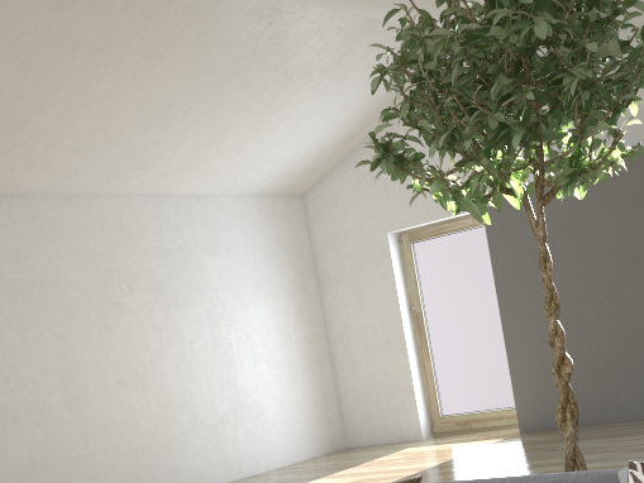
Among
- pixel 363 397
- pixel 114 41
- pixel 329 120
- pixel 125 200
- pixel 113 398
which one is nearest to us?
pixel 114 41

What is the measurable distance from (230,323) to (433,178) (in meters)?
8.11

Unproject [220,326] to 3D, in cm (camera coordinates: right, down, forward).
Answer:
(-98, 82, 1083)

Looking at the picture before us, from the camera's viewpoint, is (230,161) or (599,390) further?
(230,161)

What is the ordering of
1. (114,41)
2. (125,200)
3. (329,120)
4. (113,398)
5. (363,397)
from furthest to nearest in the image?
(363,397)
(329,120)
(125,200)
(113,398)
(114,41)

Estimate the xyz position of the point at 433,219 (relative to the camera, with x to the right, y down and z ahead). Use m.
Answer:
(1.10, -0.21, 11.30)

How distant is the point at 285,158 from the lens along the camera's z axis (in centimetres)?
1122

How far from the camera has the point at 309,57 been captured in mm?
9656

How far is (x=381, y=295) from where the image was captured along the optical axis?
11.7 metres

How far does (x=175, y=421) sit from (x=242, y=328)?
1.37 m

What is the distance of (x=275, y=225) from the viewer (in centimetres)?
1180

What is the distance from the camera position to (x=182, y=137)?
9.80 meters

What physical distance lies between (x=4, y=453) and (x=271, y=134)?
3860 mm

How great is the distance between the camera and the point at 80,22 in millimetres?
7693

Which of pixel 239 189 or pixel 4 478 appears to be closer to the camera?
pixel 4 478

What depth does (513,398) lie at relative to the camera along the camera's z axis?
11.0 meters

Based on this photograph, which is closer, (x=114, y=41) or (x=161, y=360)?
(x=114, y=41)

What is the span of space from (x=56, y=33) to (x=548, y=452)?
185 inches

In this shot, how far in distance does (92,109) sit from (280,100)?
195cm

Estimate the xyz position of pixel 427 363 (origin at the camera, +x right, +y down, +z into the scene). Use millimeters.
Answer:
(1086, 1259, 11584)

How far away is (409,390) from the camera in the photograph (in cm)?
1151

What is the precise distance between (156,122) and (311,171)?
109 inches

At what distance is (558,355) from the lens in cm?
292
